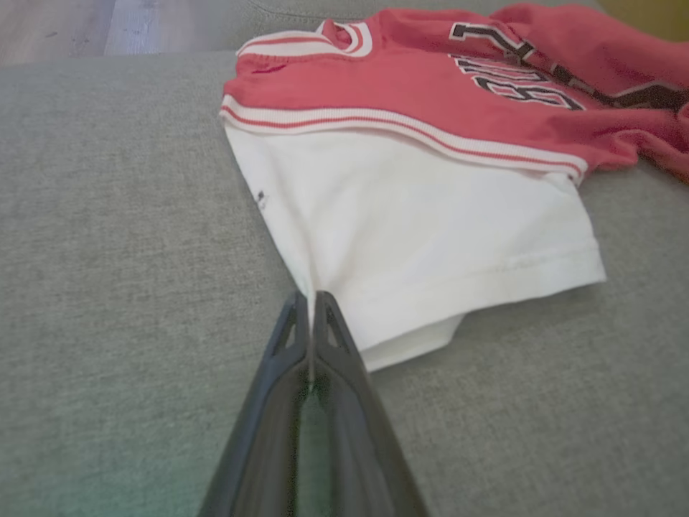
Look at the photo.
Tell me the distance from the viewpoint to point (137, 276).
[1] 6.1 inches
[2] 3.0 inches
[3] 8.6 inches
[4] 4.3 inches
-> 4
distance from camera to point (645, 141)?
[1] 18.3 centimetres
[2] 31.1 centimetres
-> 1
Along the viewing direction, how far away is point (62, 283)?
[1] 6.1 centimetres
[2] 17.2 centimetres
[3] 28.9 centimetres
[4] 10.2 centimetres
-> 4
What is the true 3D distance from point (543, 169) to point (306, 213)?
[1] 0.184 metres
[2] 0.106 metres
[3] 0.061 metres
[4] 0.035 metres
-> 2
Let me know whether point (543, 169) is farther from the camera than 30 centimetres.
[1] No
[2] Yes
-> 1
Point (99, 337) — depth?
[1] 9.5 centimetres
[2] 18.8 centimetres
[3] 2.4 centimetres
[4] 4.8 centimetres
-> 1
